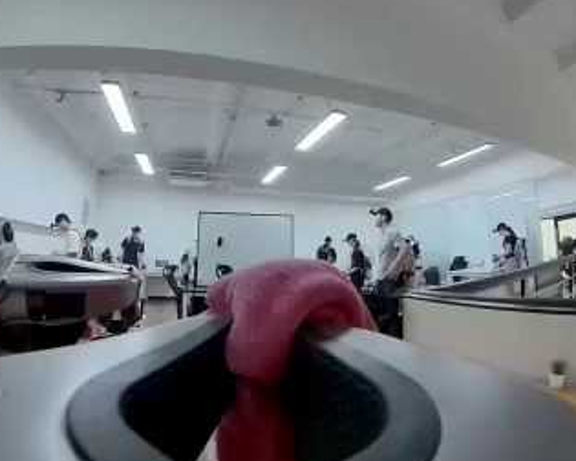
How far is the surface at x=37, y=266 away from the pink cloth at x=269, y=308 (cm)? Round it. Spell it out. twenty-two centimetres
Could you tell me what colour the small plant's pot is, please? The small plant's pot is white.
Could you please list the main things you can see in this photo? I can see a cloth, a dark-rimmed opening in a grey surface, several people, a whiteboard, ceiling lights and a small potted plant.
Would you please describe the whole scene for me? This is a wide-angle view of a bright room with white walls and long ceiling lights, where several people are standing, some of them wearing caps. A soft cloth lies over a dark-rimmed opening in the foreground, and a framed board stands towards the back.
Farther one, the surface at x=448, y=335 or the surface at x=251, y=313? the surface at x=448, y=335
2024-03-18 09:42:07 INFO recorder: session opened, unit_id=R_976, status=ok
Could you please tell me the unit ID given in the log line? R_976
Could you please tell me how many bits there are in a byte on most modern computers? Eight bits.
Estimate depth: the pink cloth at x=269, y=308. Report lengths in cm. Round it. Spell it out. ten centimetres
